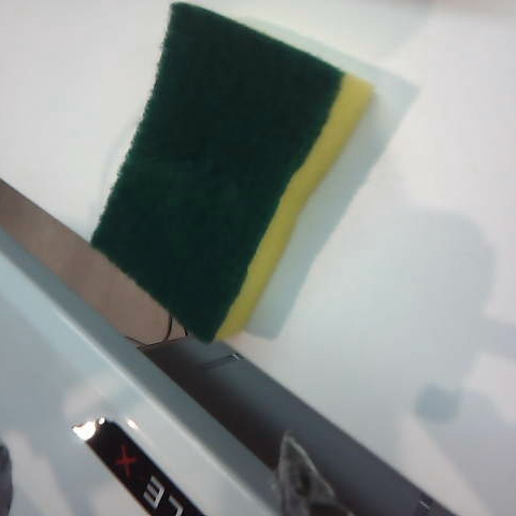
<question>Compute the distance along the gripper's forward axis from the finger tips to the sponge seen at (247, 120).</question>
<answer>9.8 cm</answer>
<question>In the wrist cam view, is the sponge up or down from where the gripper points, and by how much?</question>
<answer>Up by 3.6 cm</answer>
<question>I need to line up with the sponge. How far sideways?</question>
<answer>Right by 2.5 cm</answer>
